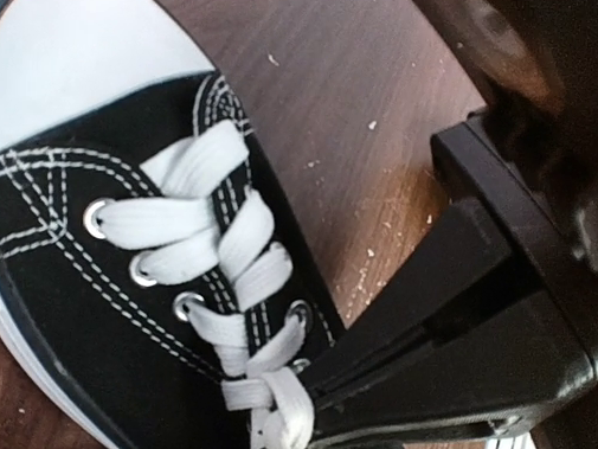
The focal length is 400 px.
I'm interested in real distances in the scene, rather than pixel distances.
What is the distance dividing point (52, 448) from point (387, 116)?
0.23 m

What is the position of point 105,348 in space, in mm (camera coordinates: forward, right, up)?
(80, -44, -28)

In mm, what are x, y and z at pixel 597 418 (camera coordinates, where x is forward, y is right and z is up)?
(65, 68, -41)

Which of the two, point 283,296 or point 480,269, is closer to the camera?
point 480,269

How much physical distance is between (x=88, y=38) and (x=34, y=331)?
70mm

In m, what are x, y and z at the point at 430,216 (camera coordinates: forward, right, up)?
(0.233, 0.079, 0.006)

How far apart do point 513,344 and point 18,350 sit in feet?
0.34

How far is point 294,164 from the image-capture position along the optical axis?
0.564 feet

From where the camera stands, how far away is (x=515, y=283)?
0.246ft

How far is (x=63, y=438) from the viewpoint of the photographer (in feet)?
0.29

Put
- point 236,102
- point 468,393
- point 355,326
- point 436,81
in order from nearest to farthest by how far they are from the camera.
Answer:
1. point 468,393
2. point 355,326
3. point 236,102
4. point 436,81

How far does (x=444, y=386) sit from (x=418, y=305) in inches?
0.70

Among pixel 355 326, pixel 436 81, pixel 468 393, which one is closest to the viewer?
pixel 468 393

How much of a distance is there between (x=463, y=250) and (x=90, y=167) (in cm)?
8.1

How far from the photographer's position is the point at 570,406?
0.247ft

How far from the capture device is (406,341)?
78 mm

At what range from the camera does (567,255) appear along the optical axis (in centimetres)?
6.5

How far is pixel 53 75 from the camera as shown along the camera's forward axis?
76mm

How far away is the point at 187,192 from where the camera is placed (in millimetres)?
89

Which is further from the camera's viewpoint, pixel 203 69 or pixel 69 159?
pixel 203 69

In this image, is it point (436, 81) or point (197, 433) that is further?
point (436, 81)

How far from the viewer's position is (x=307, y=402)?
0.08m

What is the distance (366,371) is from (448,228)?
3.5 cm
